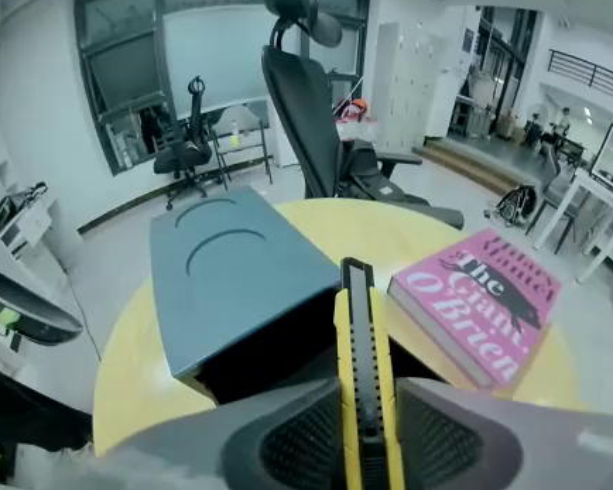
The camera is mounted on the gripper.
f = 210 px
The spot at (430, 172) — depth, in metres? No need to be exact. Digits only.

2.39

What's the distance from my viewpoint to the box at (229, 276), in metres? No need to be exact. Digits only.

0.18

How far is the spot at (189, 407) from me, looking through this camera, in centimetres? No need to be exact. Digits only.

17

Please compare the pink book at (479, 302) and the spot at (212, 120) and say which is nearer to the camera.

pink book at (479, 302)

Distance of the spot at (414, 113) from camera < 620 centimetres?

Yes.

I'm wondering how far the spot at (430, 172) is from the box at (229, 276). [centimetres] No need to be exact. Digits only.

290

